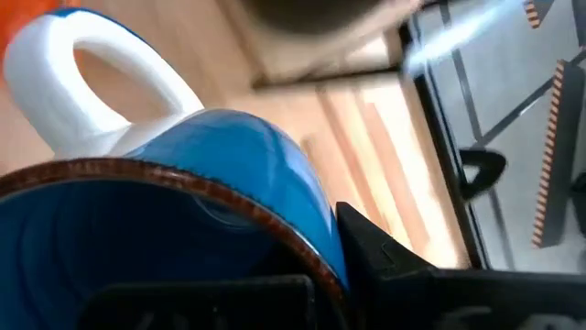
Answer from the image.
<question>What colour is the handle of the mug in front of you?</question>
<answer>The mug's handle is mostly white.</answer>
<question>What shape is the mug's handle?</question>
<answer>It is a rounded loop.</answer>
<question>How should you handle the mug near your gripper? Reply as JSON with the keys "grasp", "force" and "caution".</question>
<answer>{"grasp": "pinch the wall at the rim or hold the handle", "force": "gentle but firm", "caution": "keep it from knocking against hard surfaces, as it may chip or break"}</answer>
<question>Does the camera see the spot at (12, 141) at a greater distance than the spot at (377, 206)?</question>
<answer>no</answer>
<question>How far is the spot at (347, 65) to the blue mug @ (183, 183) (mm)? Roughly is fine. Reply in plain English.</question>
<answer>Somewhere around 309 millimeters.</answer>
